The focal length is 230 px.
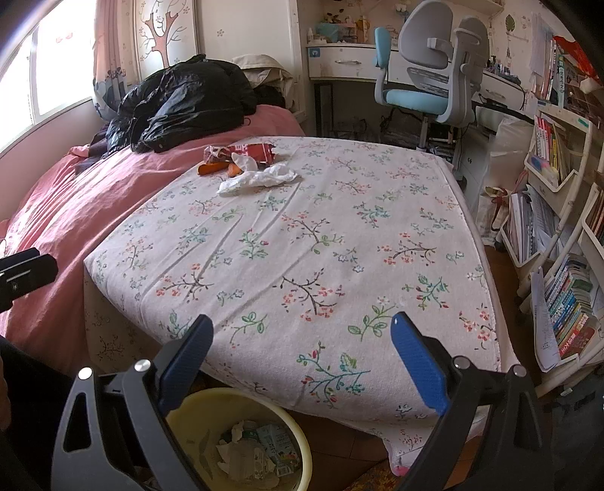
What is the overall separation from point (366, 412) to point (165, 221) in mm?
322

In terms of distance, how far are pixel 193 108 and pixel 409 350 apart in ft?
2.38

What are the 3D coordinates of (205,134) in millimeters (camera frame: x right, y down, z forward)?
(-247, -306, 504)

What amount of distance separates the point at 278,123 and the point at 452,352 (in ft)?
2.59

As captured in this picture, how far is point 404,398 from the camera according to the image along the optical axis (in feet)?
0.38

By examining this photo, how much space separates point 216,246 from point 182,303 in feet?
0.26

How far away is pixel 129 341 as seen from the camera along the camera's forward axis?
29.4cm

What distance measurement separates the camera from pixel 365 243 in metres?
0.23

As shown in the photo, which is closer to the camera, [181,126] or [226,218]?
[226,218]

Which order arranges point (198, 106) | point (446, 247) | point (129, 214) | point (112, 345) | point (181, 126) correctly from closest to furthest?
1. point (446, 247)
2. point (112, 345)
3. point (129, 214)
4. point (181, 126)
5. point (198, 106)

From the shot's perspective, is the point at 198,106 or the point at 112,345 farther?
the point at 198,106

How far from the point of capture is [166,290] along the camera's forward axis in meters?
0.19

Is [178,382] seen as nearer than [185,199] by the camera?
Yes

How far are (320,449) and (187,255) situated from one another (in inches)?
17.45

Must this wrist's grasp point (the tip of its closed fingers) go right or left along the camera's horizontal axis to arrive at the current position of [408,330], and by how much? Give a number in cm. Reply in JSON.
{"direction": "right", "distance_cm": 4.5}

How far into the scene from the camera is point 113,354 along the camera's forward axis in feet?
0.85

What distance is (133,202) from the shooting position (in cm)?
32.9

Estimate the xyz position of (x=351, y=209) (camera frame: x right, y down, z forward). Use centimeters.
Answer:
(6.0, -5.4, 27.6)

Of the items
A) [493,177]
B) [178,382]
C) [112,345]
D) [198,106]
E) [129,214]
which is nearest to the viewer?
[178,382]

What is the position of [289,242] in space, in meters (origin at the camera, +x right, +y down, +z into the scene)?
(-0.012, -0.011, 0.235)

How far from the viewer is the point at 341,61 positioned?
87.4cm

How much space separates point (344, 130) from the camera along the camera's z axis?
4.667 feet

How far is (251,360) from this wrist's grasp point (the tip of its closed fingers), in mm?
53

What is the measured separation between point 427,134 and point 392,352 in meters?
1.71

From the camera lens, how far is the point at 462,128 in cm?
90.7

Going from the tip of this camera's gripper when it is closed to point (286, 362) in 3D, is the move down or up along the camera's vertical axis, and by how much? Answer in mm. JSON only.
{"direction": "down", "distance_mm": 35}

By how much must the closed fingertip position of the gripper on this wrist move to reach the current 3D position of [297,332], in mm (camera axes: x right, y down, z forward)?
(-4, 19, 27)
